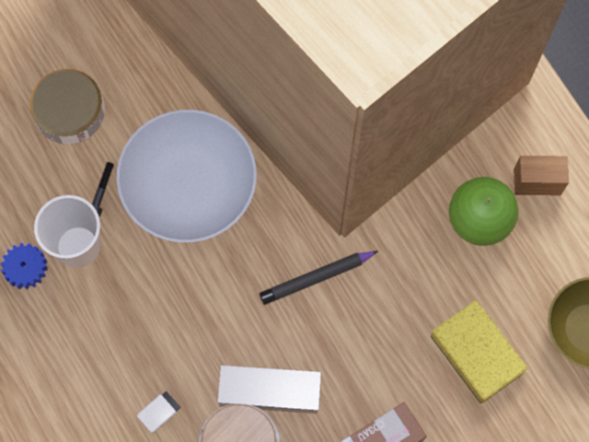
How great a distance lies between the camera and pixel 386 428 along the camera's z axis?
1501 millimetres

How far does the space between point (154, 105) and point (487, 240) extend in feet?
1.405

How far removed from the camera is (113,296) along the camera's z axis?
1.579m

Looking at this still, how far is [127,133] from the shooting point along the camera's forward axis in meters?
1.636

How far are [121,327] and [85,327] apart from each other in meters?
0.042

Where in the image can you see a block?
[270, 389]

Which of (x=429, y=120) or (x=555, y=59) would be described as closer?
(x=429, y=120)

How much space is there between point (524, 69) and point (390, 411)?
416 millimetres

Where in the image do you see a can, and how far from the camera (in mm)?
(67,106), 1608 mm

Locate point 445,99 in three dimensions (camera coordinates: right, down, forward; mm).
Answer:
(155, -124, 1405)

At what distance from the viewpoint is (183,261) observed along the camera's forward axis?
5.221 ft

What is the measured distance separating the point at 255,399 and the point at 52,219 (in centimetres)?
30.5

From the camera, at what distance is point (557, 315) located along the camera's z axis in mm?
1561

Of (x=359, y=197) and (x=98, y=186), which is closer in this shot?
(x=359, y=197)

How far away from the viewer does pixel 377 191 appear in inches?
60.15

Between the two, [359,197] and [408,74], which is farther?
[359,197]

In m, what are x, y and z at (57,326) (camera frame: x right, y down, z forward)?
(-0.270, 0.120, 1.569)

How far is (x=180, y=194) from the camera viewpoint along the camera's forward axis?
1.610 meters

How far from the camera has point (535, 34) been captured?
57.54 inches
